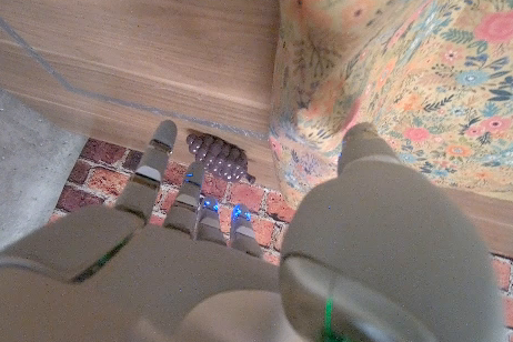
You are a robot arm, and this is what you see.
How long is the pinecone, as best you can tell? 115 mm
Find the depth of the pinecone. 421 mm
